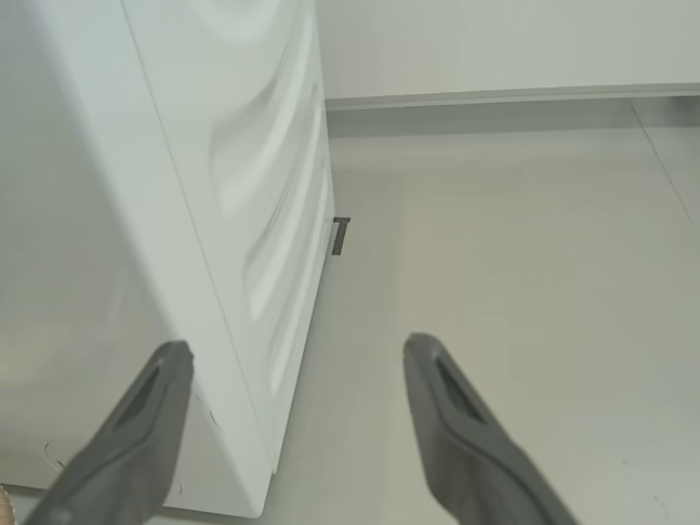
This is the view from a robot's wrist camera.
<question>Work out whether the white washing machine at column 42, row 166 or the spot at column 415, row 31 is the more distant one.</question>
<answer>spot at column 415, row 31</answer>
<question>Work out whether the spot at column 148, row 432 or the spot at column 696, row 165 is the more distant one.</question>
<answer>spot at column 696, row 165</answer>
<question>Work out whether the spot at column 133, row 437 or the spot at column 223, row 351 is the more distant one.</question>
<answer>spot at column 223, row 351</answer>
